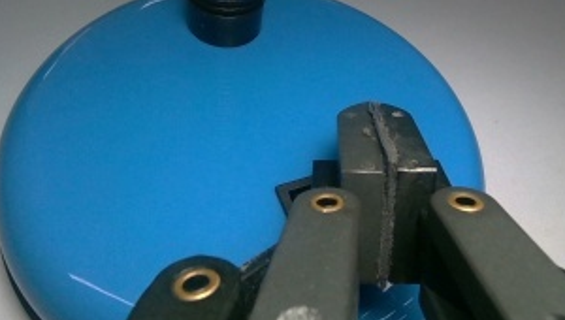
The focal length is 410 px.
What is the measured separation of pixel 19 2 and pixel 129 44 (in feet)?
0.247

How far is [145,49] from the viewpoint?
0.410ft

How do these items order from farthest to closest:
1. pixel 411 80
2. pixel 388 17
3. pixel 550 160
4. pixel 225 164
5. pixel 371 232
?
pixel 388 17 → pixel 550 160 → pixel 411 80 → pixel 225 164 → pixel 371 232

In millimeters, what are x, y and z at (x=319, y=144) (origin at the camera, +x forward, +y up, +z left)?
(112, 4, -10)

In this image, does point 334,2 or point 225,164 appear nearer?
point 225,164

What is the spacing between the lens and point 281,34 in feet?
0.440

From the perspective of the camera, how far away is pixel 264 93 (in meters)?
0.120

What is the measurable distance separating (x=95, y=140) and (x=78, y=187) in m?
0.013

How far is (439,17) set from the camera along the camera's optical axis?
0.630ft

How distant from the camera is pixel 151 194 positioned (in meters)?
0.101

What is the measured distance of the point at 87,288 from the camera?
0.298 ft

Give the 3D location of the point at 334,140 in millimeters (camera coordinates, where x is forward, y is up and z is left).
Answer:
(113, 6, -15)

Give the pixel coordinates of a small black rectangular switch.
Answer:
(298, 191)

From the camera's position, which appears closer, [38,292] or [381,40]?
[38,292]

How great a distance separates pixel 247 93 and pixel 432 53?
100mm

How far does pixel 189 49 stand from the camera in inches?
4.98

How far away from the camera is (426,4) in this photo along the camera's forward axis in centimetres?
19.7

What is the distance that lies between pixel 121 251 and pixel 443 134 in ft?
0.295
